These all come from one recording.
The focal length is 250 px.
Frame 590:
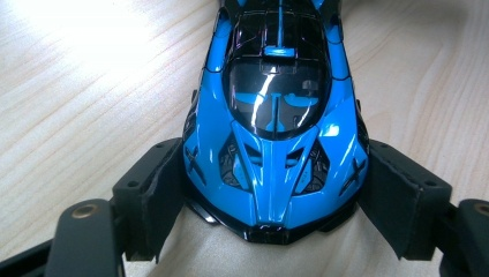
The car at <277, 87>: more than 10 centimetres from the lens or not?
nope

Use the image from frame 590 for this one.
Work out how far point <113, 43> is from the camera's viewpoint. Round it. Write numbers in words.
fifteen centimetres

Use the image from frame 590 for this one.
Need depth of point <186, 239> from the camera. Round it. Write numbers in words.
ten centimetres

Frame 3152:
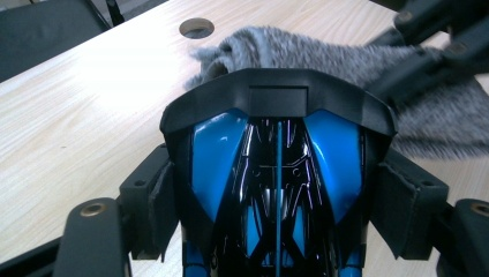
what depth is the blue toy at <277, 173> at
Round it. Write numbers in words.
seven centimetres

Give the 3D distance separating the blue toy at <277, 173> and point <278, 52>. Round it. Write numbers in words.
eight centimetres

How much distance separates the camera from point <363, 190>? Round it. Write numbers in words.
seven centimetres

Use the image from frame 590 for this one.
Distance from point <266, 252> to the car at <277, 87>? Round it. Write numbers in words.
six centimetres

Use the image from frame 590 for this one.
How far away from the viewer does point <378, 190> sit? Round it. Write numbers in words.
eight centimetres

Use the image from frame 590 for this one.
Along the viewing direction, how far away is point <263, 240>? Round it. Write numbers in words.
eight centimetres

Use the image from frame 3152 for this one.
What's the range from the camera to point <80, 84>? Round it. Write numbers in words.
twenty-nine centimetres

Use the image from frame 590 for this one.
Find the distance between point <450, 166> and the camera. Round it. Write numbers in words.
eleven centimetres

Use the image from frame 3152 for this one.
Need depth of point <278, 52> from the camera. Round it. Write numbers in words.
thirteen centimetres

